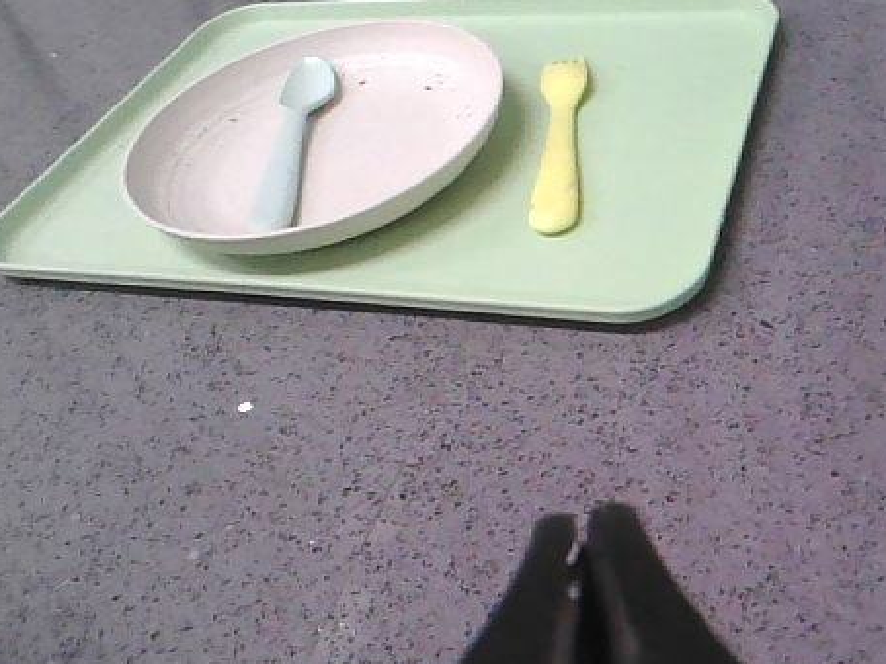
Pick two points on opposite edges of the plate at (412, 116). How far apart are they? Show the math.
Actual size ≈ 19.0 cm
Edge pixels: (129, 202), (503, 77)
Apparent size = √((503 - 129)² + (202 - 77)²) = 394 px
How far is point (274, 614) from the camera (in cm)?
31.5
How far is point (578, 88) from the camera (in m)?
0.504
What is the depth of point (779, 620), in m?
0.285
